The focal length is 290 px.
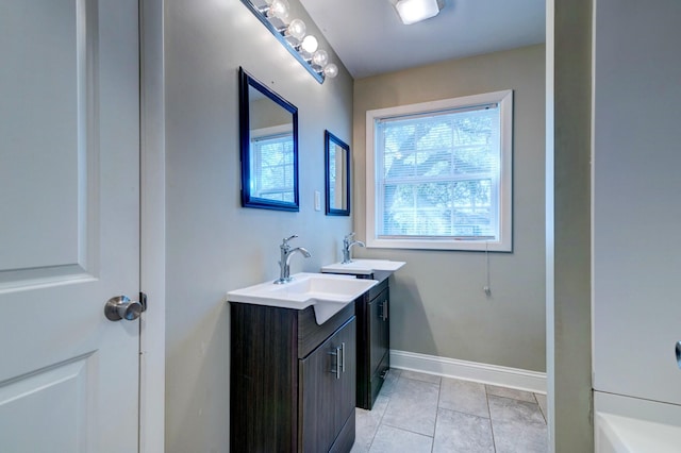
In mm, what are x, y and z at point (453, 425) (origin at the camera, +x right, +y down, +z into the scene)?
(678, 1193, 1714)

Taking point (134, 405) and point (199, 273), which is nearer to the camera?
point (134, 405)

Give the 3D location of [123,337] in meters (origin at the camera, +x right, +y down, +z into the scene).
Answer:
(-0.61, 0.32, 0.81)

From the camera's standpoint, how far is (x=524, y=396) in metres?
2.06

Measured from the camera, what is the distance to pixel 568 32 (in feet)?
2.89

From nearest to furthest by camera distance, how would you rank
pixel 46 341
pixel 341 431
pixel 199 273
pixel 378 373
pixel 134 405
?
pixel 46 341
pixel 134 405
pixel 199 273
pixel 341 431
pixel 378 373

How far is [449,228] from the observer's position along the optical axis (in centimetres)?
239

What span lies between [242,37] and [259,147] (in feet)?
1.56

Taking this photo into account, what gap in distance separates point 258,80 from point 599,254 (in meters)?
1.50

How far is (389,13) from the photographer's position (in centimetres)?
181

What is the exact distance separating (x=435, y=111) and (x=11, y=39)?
2.39m

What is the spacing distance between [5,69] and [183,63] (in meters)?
0.52

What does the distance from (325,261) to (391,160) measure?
1.15m

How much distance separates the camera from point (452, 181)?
237 cm

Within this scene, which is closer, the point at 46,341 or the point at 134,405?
the point at 46,341

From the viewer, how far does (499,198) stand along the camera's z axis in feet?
7.33

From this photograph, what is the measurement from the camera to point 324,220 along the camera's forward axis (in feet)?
6.72

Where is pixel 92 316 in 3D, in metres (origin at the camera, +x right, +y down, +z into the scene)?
(-0.64, 0.23, 0.74)

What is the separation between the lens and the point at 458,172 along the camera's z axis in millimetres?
2357

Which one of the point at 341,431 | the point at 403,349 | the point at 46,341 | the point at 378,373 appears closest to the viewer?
the point at 46,341

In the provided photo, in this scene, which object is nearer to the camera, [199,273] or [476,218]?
[199,273]

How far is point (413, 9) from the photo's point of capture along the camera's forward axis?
1730 mm

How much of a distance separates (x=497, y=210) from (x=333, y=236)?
1.31m
